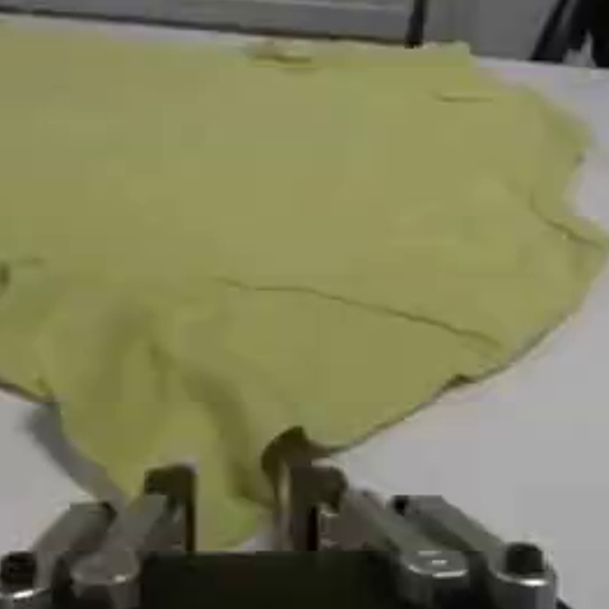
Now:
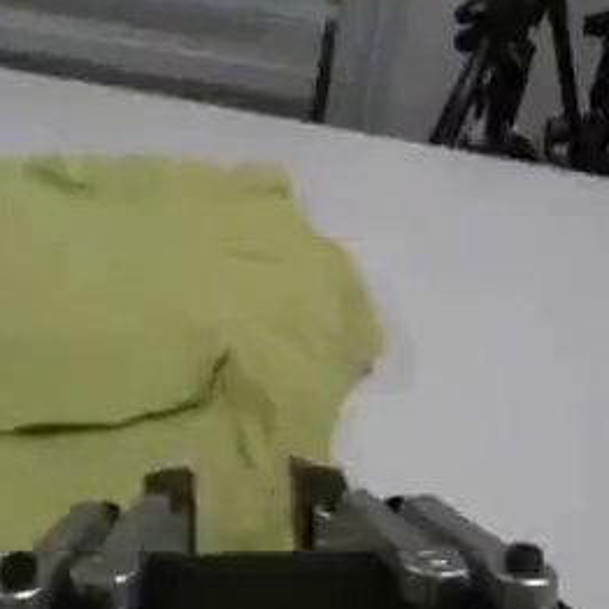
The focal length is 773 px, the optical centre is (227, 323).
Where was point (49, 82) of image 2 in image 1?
[148, 31]
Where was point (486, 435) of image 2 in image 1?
out of view
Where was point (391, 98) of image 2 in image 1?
[478, 38]
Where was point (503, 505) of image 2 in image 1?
out of view
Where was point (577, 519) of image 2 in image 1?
out of view
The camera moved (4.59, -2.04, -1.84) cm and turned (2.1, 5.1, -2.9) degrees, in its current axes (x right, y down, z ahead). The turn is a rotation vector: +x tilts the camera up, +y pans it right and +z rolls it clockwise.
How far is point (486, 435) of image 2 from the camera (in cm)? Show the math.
Same point in image 1: out of view, so can't triangulate
Estimated depth ≈ 33.3 cm
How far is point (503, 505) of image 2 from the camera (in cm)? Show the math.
Same point in image 1: out of view, so can't triangulate
Estimated depth ≈ 29.6 cm
